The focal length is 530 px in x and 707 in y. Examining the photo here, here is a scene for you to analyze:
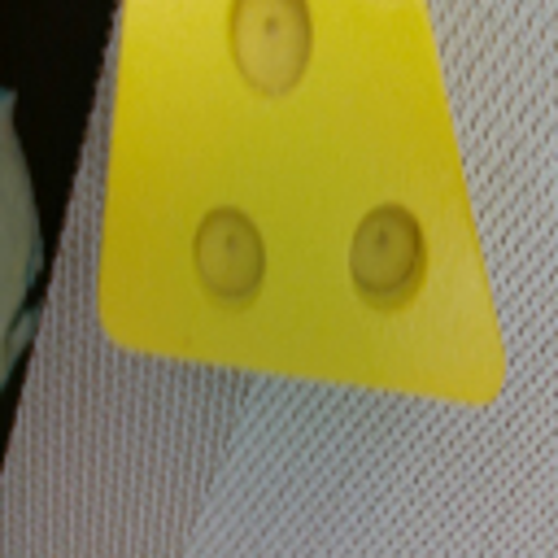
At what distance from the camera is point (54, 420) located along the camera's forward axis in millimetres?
102

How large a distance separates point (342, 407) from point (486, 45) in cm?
5.7

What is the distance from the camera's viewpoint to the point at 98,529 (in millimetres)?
110

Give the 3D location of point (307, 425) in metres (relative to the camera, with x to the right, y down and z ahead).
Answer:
(0.006, 0.022, 0.110)

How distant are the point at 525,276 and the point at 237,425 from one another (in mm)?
61

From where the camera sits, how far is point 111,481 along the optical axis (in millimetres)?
108

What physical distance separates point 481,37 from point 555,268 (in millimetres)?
37

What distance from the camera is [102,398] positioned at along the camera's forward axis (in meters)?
0.102

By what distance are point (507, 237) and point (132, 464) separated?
0.081m

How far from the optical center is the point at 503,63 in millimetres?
93

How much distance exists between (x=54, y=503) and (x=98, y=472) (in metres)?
0.010

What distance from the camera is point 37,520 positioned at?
4.25 inches

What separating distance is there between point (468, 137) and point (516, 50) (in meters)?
0.013

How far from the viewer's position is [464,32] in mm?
91

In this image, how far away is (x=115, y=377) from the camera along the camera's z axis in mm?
101

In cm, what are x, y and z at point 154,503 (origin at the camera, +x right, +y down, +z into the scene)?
(-2.6, 3.4, 11.0)

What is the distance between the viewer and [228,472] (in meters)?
0.111

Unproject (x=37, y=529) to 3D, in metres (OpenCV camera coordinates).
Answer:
(-0.049, 0.037, 0.109)
